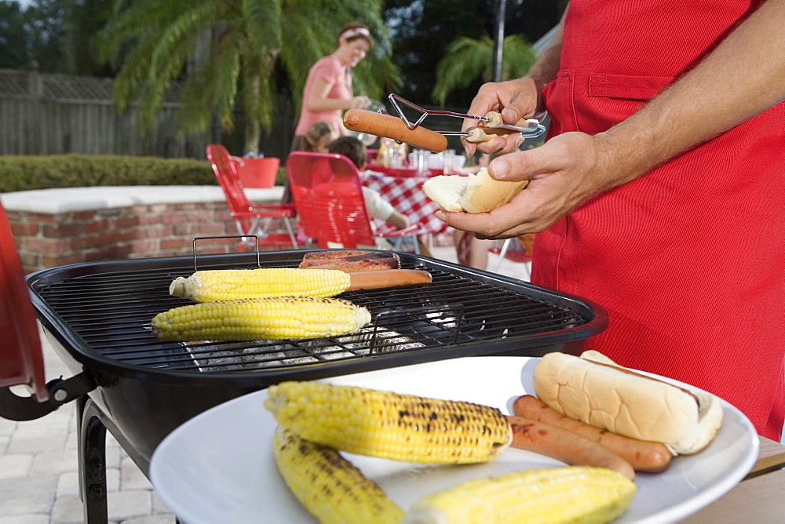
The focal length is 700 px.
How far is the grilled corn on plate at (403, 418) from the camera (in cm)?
85.4
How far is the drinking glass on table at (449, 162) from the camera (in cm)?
674.6
